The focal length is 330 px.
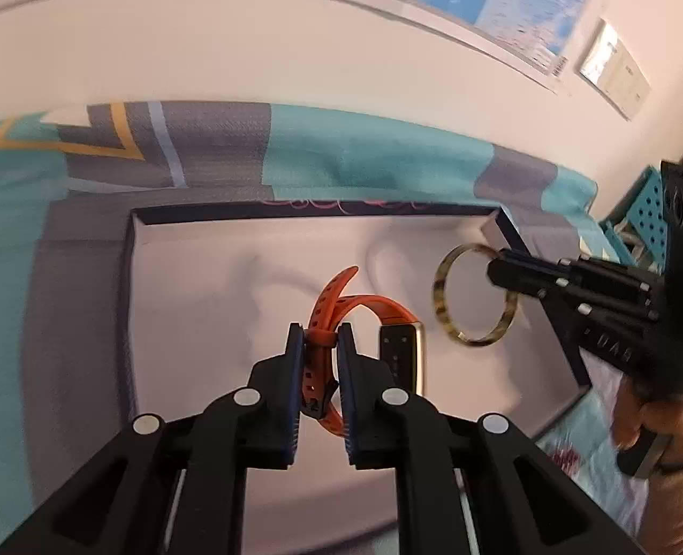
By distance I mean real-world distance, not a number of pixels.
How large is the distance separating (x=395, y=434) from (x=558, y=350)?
0.757 feet

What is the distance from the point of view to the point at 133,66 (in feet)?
0.527

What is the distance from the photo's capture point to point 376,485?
14.8 centimetres

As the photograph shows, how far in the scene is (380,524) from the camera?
137 mm

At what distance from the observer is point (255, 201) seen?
18.4 cm

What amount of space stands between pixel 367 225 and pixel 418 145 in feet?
0.387

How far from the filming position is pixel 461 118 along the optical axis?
29.6 cm

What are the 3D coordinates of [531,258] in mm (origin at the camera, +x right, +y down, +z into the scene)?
(118, -10, 180)

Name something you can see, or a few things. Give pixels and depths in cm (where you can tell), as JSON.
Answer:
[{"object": "fitness band watch", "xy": [371, 305]}, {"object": "bangle", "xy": [441, 303]}, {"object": "open box", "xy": [144, 281], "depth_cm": 16.1}, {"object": "teal perforated basket", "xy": [647, 211]}]

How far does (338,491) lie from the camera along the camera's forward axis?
141mm

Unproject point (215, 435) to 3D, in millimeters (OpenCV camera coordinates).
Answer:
(-28, 37, 66)

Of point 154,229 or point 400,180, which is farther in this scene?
point 400,180

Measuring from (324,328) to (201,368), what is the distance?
0.076 metres

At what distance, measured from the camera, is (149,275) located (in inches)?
6.46

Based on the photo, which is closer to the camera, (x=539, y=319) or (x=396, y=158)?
(x=539, y=319)

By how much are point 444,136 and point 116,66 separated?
29.8cm

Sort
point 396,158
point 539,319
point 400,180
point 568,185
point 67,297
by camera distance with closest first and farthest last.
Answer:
point 67,297
point 539,319
point 396,158
point 400,180
point 568,185

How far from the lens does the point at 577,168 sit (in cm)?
43.9
